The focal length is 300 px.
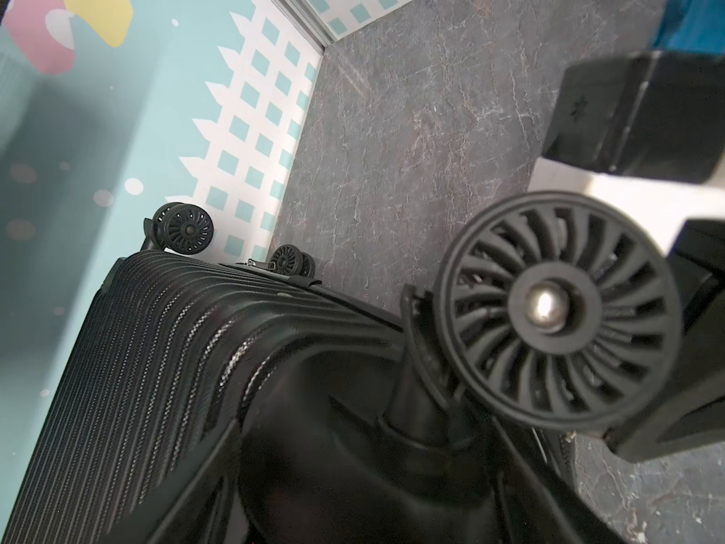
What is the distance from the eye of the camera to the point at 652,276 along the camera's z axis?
6.3 centimetres

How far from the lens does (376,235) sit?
365 mm

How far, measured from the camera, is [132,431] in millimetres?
165

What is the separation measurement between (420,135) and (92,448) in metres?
0.392

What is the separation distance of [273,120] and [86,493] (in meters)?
0.550

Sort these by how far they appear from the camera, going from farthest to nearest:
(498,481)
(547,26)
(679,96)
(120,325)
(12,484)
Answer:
(12,484), (547,26), (120,325), (498,481), (679,96)

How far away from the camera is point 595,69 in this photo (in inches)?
2.99

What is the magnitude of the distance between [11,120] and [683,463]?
0.672 meters

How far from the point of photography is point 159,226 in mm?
292

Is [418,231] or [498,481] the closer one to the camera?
[498,481]

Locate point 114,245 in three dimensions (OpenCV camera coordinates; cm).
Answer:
(-34.2, -3.5, 41.3)

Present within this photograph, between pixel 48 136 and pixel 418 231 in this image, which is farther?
pixel 48 136

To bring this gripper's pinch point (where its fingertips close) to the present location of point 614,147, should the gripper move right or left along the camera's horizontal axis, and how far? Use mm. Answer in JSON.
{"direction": "right", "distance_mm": 56}

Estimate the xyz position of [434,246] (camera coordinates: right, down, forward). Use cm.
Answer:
(7.5, -2.5, 31.8)

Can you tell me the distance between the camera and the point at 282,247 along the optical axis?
1.361ft

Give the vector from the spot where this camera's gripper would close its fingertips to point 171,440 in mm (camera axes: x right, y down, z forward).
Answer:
(-88, 25, 45)

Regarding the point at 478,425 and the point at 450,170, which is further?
the point at 450,170

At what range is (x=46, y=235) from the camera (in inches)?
14.39

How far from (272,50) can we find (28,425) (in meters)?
0.632

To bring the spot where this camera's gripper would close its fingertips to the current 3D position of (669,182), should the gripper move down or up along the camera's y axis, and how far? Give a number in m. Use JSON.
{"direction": "up", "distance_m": 0.067}

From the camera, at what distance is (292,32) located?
57.7cm

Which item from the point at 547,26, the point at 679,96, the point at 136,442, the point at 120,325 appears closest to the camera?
the point at 679,96

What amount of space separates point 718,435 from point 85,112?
612 millimetres

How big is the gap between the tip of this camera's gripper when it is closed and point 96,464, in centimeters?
18.9

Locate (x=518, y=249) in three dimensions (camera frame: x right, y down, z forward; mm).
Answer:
(35, -5, 69)

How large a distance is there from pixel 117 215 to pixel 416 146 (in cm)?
41.3

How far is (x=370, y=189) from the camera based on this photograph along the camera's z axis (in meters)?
0.390
